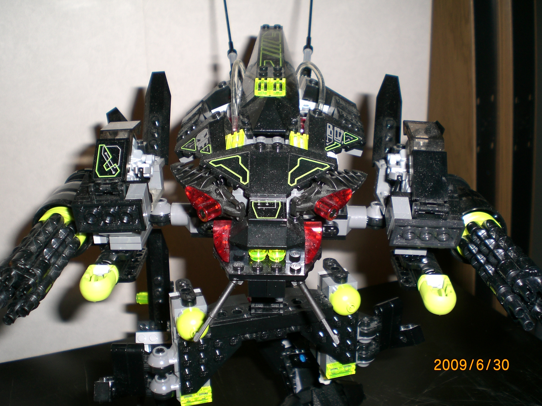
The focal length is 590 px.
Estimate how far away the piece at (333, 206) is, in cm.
26.5
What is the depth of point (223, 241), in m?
0.258
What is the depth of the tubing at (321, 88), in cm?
34.7
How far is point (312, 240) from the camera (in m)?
0.261
